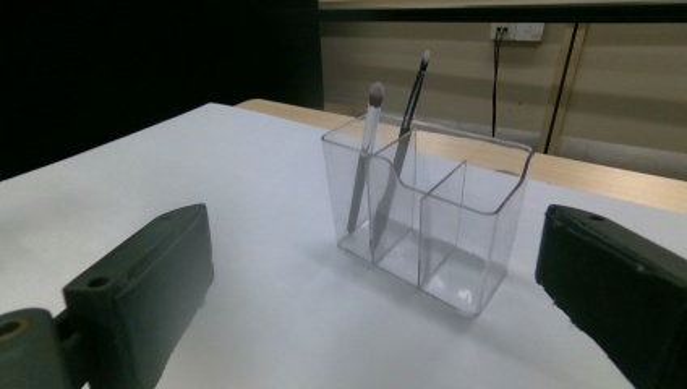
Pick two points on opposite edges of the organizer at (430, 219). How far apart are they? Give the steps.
Physical size ≈ 11.0 cm
Edges: (398, 274), (433, 126)
Apparent size = √((433 - 398)² + (274 - 126)²) = 152 px
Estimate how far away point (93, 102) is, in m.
0.798
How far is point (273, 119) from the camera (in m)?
0.569
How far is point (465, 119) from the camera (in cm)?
151.0
